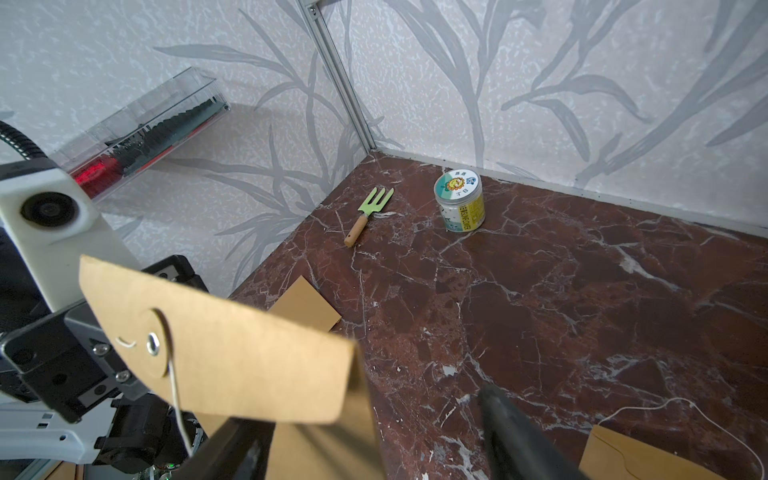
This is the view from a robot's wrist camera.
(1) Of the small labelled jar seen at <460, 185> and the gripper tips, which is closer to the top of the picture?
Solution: The small labelled jar seen at <460, 185>.
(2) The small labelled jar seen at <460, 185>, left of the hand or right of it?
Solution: right
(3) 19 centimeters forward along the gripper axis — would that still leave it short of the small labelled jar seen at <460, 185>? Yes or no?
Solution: Yes.
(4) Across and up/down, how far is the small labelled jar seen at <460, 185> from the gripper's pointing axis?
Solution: 15.0 centimeters right, 4.7 centimeters down.
